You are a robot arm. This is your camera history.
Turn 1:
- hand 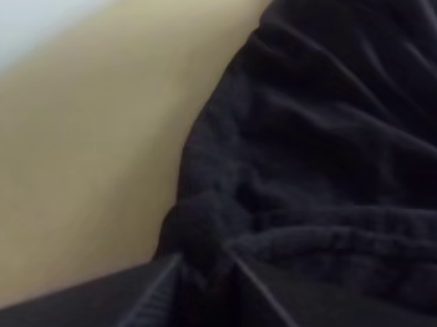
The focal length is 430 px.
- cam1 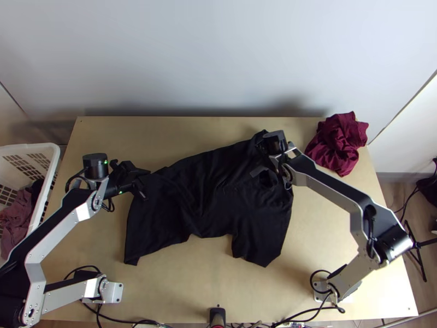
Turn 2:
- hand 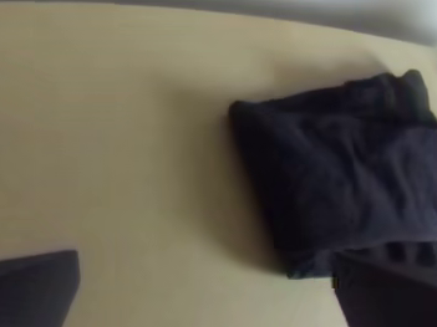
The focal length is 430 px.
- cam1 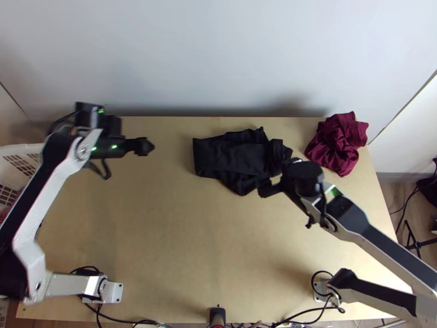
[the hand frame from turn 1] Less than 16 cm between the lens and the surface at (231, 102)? No
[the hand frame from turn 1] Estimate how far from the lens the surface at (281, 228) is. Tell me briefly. 21.8 cm from the camera.
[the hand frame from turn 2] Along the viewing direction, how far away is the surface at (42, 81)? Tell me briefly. The depth is 34.5 cm.
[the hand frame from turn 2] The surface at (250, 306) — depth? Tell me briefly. The depth is 33.6 cm.
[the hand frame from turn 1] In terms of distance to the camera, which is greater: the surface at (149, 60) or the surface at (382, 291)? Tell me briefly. The surface at (149, 60) sits farther back.
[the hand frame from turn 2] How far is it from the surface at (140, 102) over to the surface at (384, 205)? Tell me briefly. Straight line: 23.9 cm.
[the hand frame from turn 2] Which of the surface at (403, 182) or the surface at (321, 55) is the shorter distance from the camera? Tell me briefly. The surface at (403, 182) sits closer.
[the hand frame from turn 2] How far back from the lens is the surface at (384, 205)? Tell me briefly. The surface at (384, 205) sits about 37.1 cm away.
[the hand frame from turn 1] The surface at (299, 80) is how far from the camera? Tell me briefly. It's 29.6 cm away.
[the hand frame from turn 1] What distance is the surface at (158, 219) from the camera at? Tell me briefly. Around 25.1 cm.
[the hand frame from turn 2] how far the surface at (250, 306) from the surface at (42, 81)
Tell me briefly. Estimated: 25.9 cm.
